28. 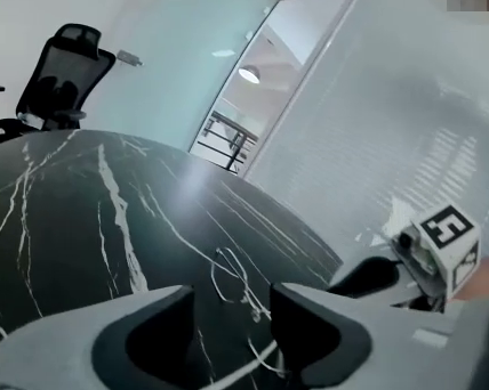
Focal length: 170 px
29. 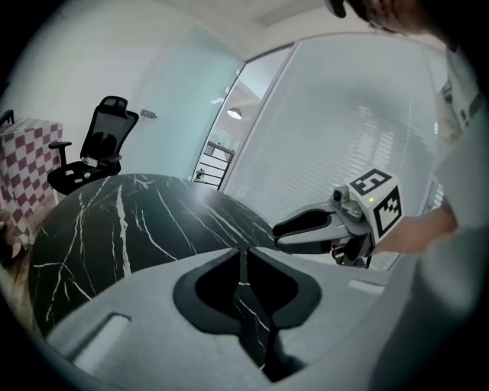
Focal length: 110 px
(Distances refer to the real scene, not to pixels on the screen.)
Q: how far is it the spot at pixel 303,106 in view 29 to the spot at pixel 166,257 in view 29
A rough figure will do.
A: They're about 959 mm apart.
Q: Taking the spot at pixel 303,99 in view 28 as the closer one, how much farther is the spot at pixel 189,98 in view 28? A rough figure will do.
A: 615 mm.
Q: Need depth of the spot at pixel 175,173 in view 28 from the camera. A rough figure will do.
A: The camera is 375 mm from the spot at pixel 175,173 in view 28.
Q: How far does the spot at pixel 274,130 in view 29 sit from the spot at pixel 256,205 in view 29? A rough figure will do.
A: 529 mm
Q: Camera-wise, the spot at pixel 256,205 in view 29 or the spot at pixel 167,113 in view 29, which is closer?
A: Closer: the spot at pixel 256,205 in view 29
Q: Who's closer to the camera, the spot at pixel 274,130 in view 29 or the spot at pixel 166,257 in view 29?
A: The spot at pixel 166,257 in view 29 is nearer the lens.
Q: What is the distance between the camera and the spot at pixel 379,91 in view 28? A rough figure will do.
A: Its depth is about 556 mm.
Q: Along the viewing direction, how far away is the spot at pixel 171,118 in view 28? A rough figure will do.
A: Approximately 1434 mm.
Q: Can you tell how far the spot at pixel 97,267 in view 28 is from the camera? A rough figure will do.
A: Its depth is about 109 mm.
